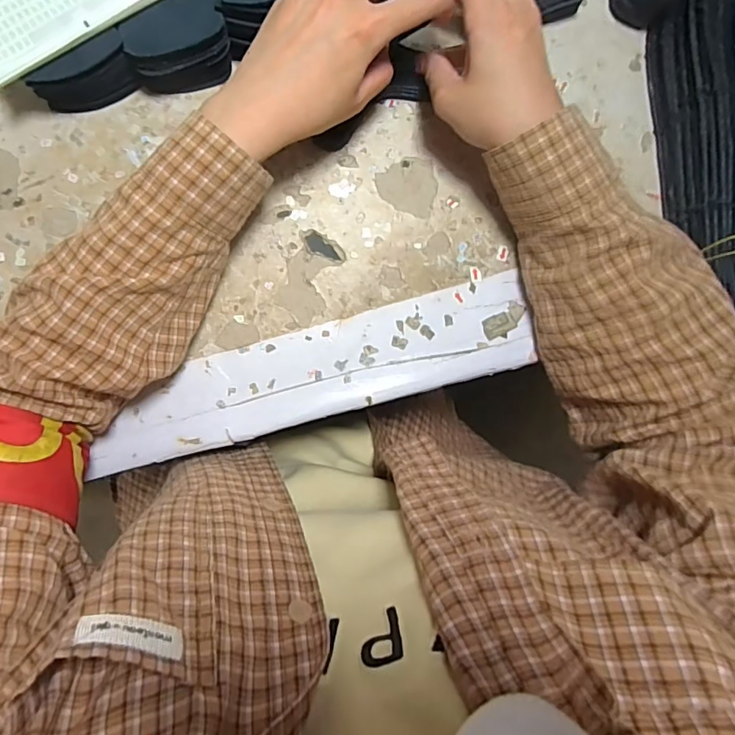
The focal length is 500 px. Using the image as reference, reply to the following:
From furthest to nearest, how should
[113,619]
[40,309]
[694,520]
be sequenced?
[694,520]
[40,309]
[113,619]

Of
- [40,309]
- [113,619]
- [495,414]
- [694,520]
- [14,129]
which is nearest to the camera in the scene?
[113,619]

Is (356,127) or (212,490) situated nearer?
(212,490)

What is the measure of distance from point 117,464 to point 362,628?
197 mm

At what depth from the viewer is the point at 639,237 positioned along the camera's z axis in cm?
29.3

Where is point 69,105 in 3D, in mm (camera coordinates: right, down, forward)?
(-211, -184, 305)

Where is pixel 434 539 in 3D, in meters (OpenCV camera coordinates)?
(0.027, 0.074, 0.249)

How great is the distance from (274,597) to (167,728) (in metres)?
0.064

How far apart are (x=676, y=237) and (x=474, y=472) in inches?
7.43

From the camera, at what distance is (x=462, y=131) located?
0.940 ft

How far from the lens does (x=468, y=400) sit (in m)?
1.312

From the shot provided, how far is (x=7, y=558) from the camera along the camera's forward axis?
21.9 centimetres

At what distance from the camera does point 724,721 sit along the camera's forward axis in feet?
0.651

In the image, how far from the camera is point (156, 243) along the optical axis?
255 mm

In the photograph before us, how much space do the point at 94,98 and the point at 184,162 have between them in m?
0.136

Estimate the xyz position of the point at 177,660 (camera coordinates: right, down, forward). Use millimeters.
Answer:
(-69, 100, 188)

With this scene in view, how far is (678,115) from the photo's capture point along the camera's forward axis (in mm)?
344

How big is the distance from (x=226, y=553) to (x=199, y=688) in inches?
2.36

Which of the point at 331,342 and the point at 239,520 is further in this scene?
the point at 331,342

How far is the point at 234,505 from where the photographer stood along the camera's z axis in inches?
10.92

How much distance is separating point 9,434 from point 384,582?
20.5 cm

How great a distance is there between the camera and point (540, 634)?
0.709ft

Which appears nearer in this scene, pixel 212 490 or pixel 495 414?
pixel 212 490
